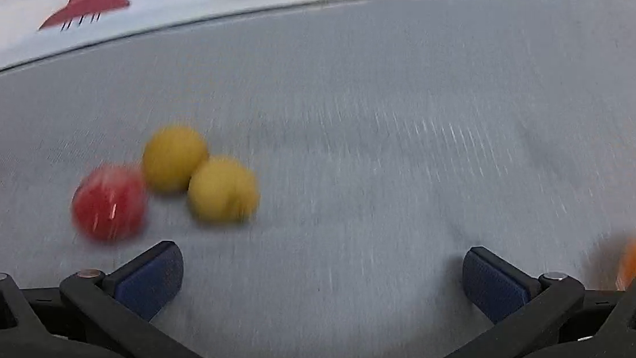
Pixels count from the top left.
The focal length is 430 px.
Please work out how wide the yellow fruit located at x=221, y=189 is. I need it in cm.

2.6 centimeters

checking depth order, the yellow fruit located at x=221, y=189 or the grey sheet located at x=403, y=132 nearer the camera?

The yellow fruit

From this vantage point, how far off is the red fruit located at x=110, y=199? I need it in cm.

14.3 centimeters

